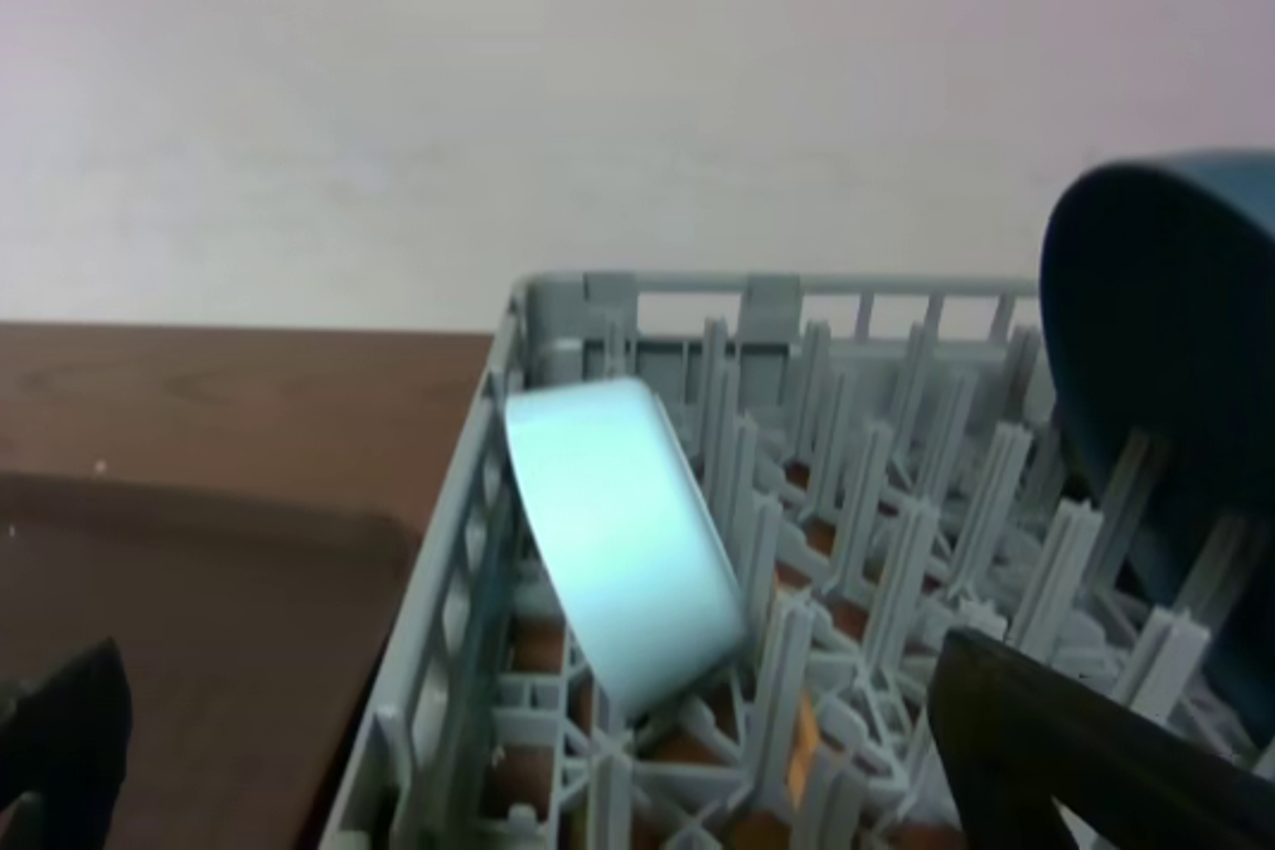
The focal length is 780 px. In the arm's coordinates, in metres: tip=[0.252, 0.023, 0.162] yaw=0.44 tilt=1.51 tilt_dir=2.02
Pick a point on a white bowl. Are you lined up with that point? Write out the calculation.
White bowl: at (621, 524)
Where the gripper would land if lowered straight down: below the picture
Offset right in the picture ≈ 0.021 m
Offset up in the picture ≈ 0.116 m
Picture right, in the arm's axes = (cos(yaw), sin(yaw)) = (cos(0.44), sin(0.44)) = (0.905, 0.426)
Picture up, in the arm's axes = (-sin(yaw), cos(yaw)) = (-0.426, 0.905)
Move = offset right * picture right + offset up * picture up = 0.021 * (0.905, 0.426) + 0.116 * (-0.426, 0.905) = (-0.030, 0.114) m
New position = tip + move = (0.252, 0.023) + (-0.030, 0.114) = (0.222, 0.137) m
Distance to move = sqrt((-0.030)^2 + 0.114^2) = 0.118 m
Lined up (within 0.02 m)? 0.118 >= 0.02, so no
